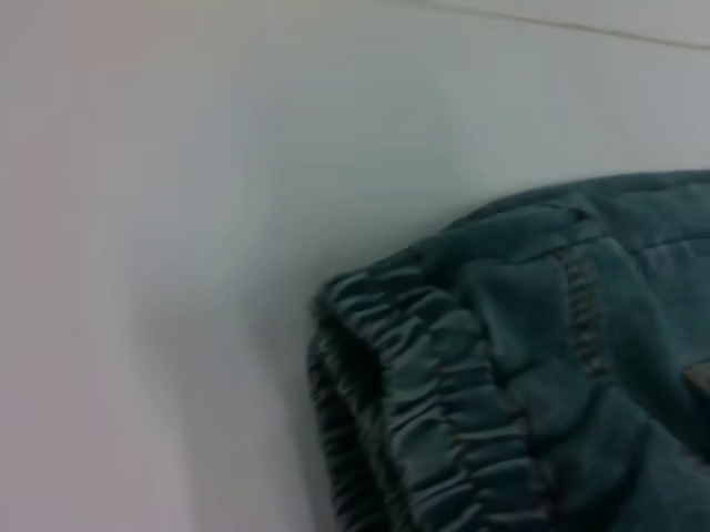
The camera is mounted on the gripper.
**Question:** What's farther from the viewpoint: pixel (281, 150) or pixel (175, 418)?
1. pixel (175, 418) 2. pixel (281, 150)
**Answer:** 2

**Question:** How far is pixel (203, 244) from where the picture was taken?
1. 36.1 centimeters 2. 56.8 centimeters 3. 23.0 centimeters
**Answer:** 3

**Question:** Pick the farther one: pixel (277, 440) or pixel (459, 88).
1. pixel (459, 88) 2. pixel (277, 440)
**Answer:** 1

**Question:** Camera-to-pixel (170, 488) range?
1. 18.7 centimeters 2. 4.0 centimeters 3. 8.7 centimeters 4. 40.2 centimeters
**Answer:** 1

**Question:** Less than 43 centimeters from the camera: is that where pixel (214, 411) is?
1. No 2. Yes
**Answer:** 2

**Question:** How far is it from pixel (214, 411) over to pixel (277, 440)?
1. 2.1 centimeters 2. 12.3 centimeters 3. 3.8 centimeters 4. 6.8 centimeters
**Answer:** 1

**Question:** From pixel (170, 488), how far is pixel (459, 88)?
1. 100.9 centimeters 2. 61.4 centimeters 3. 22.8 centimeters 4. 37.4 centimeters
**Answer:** 3

